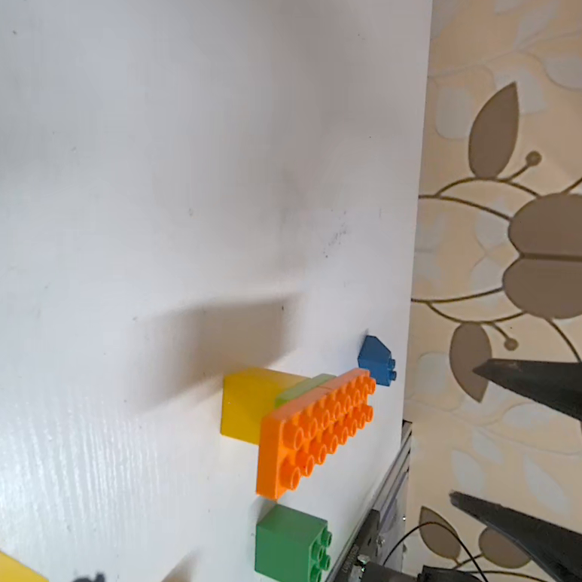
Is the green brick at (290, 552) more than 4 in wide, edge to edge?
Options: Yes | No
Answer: No
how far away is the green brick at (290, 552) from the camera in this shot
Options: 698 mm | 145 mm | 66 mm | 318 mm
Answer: 318 mm
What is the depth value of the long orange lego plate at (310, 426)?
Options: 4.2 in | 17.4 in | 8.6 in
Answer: 8.6 in
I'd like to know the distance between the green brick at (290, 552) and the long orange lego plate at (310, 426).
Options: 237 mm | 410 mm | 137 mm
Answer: 137 mm
